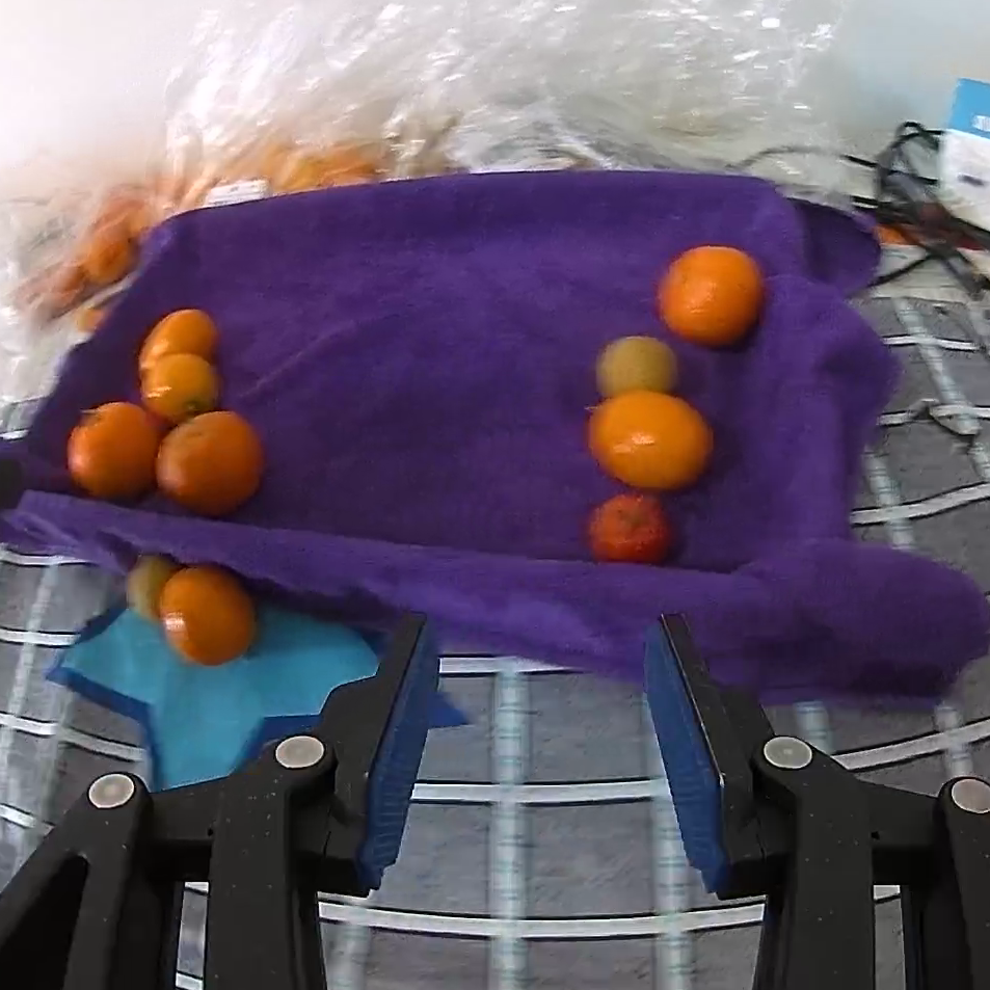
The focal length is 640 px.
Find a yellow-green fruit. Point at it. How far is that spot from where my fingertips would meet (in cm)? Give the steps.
Where the fingertips would meet: pixel (544, 645), depth ≈ 12.9 cm
Yellow-green fruit: pixel (633, 364), depth ≈ 21.2 cm
Ahead = object depth - fingertip depth = 21.2 - 12.9 = 8.3 cm
Right of the fingertips ≈ 3.1 cm
Down from the fingertips ≈ -7.2 cm
Distance = √(ahead² + right² + down²) = √(8.3² + 3.1² + (-7.2)²) = 11.4 cm
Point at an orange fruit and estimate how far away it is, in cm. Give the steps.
Location: (650, 438)
Edge pixels: (588, 440), (712, 440)
Size in pixels = 712 - 588 = 124 px
True size ≈ 3.8 cm
Distance = focal length · true size / size in pixels = 640 · 3.8 / 124 = 19.6 cm
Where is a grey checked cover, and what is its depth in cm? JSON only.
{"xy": [540, 954], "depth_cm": 12.8}
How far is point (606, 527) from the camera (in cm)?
18.2
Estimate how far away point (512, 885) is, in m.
0.140
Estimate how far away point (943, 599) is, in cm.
13.2
